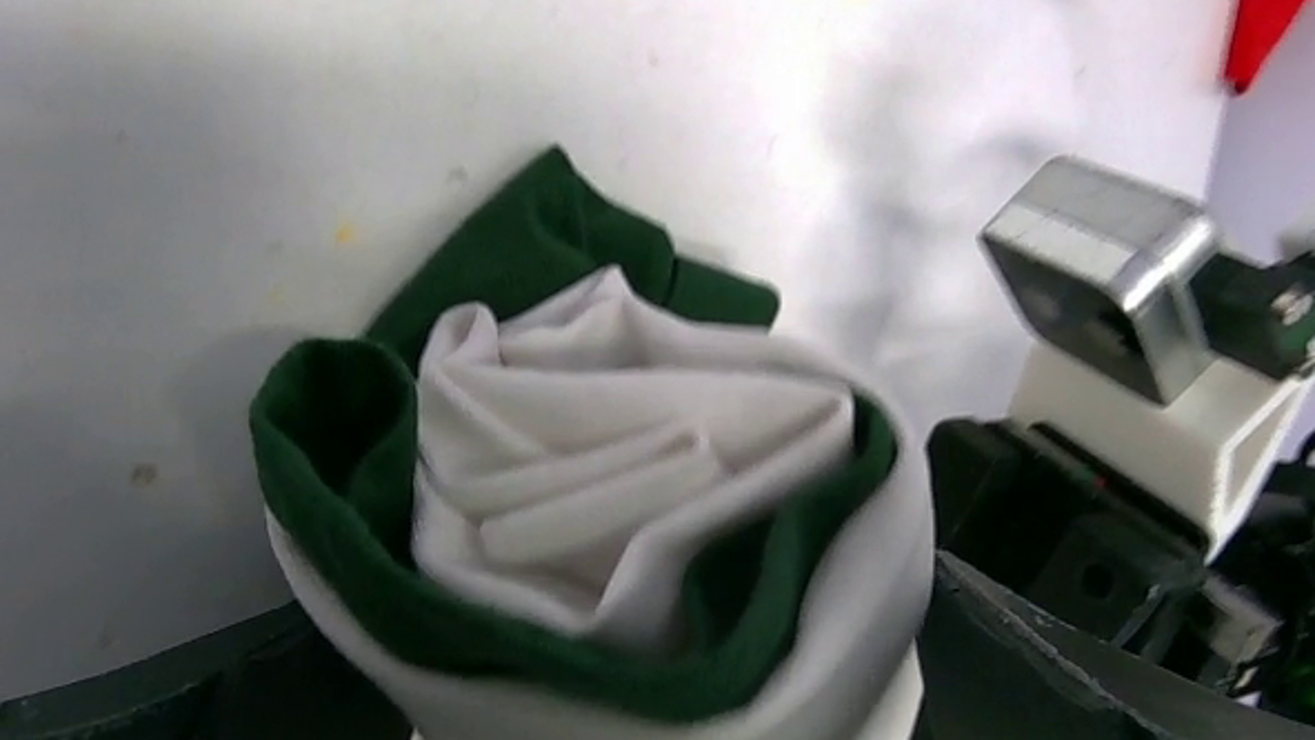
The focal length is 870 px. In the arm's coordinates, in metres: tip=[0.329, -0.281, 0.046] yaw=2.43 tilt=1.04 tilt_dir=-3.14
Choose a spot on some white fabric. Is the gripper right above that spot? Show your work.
White fabric: pixel (605, 432)
Spot straight below the gripper: (538, 519)
Gap right in the picture ≈ -0.024 m (measured in the arm's xy plane; from this camera angle, the point appears right of the landing spot)
Gap up in the picture ≈ 0.029 m
Picture right, in the arm's axes = (cos(yaw), sin(yaw)) = (cos(2.43), sin(2.43)) = (-0.757, 0.653)
Picture up, in the arm's axes = (-sin(yaw), cos(yaw)) = (-0.653, -0.757)
Move = gap right × picture right + gap up × picture up = -0.024 × (-0.757, 0.653) + 0.029 × (-0.653, -0.757) = (-0.001, -0.038) m
Goal = tip + move = (0.329, -0.281) + (-0.001, -0.038) = (0.328, -0.319) m
Distance to move = √((-0.001)² + (-0.038)²) = 0.038 m
Lined up (within 0.02 m)? 0.038 ≥ 0.02, so no
